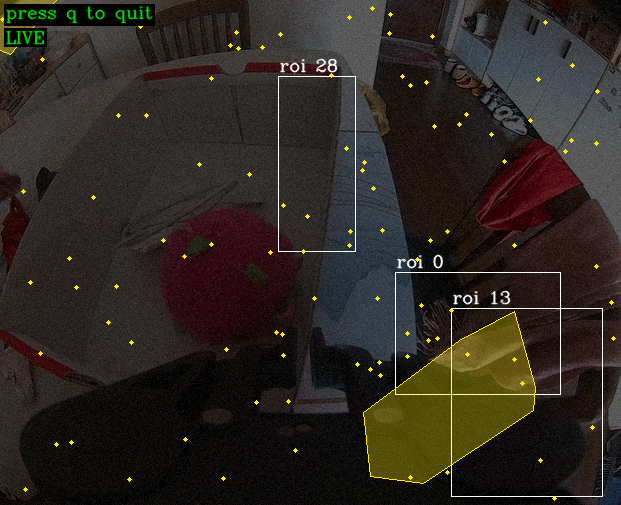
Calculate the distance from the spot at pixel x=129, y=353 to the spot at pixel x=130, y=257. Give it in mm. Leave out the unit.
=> 87
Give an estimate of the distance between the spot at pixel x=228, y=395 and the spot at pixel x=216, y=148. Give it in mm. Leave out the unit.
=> 295
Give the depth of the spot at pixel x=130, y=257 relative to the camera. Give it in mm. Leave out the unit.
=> 216
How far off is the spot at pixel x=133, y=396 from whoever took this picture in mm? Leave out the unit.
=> 58
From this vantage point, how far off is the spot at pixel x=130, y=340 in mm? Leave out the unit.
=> 180
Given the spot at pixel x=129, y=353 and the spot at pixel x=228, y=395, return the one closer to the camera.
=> spot at pixel x=228, y=395
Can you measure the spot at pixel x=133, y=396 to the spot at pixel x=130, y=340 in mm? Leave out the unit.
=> 156
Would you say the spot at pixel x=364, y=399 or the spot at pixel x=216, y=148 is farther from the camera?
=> spot at pixel x=216, y=148
